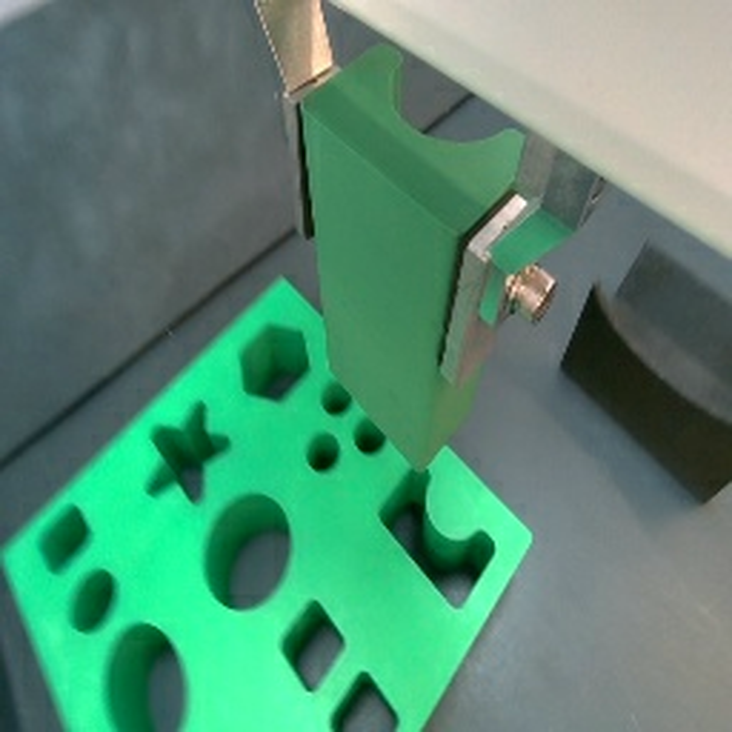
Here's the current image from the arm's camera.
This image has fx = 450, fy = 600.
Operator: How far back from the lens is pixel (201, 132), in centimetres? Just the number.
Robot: 39.8
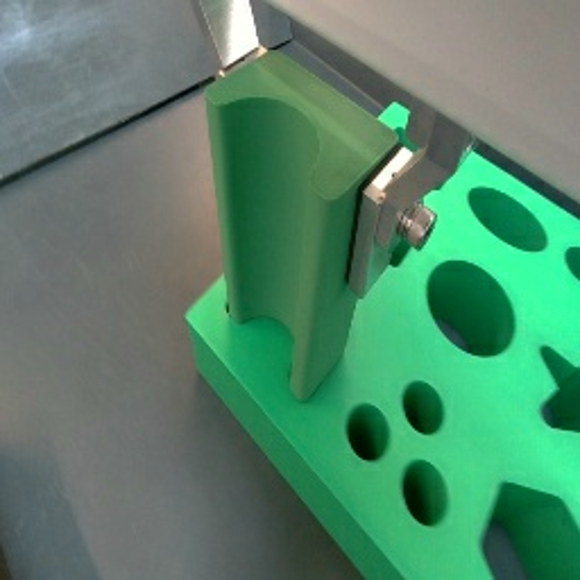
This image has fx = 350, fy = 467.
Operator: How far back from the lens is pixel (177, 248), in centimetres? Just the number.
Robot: 28.3
